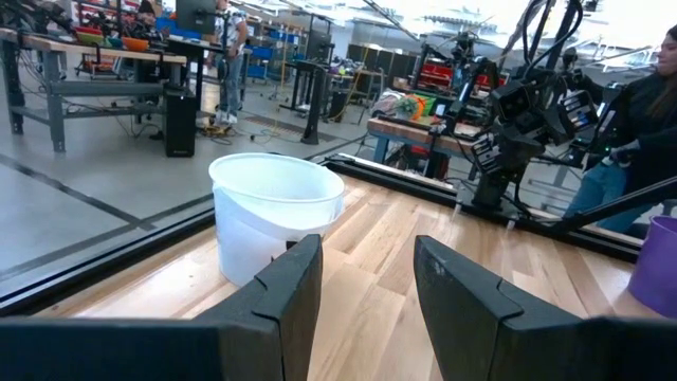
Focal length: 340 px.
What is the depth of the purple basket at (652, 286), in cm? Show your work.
Real span ≈ 13.0 cm
Edge pixels: (652, 218), (652, 308)
Span in the image = 308 - 218 = 90 px
Depth = focal length * real span / span in the image = 340 * 13.0 / 90 = 49.1 cm
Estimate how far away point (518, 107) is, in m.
0.54
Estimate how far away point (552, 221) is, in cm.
68.5
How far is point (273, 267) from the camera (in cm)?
8.0
